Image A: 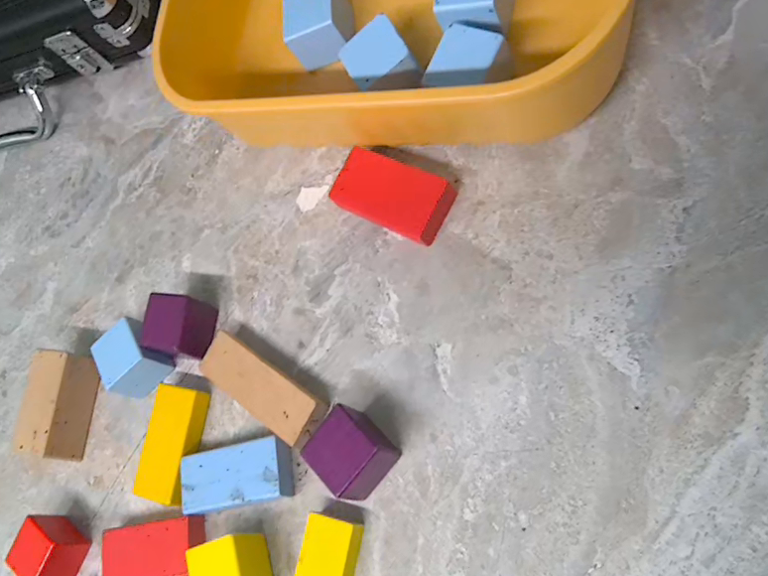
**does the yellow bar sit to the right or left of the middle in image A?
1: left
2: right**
1

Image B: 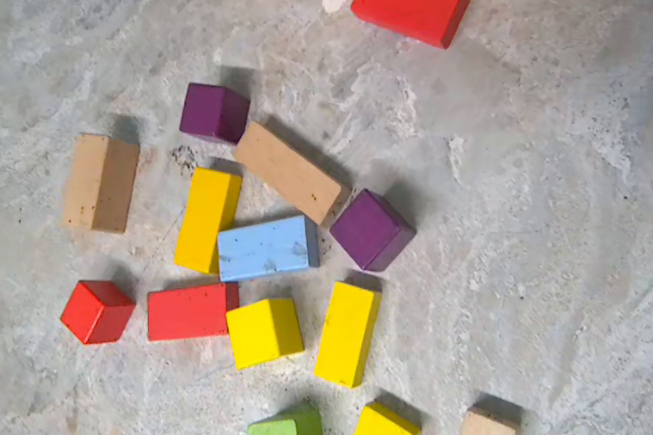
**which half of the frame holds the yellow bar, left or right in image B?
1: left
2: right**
1

